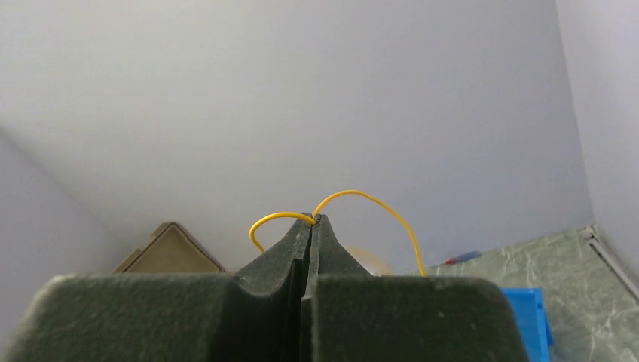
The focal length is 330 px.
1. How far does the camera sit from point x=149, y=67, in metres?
0.693
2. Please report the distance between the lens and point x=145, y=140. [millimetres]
795
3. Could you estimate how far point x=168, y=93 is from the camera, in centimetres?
72.1
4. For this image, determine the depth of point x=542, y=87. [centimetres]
61.5
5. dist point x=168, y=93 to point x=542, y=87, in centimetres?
76.7
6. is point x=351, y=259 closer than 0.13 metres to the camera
yes
